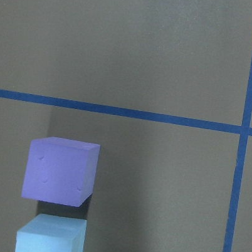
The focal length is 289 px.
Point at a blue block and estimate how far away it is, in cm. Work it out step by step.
Position in the image: (49, 246)
Opposite edges: (16, 237), (84, 237)
Apparent size = 84 - 16 = 68 px
Actual size ≈ 7.6 cm
Distance from the camera = focal length * actual size / apparent size = 289 * 7.6 / 68 = 32.3 cm
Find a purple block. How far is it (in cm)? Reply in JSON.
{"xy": [59, 170], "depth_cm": 30.2}
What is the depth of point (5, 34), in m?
0.367
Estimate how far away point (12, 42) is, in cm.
36.6
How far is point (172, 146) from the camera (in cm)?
36.2
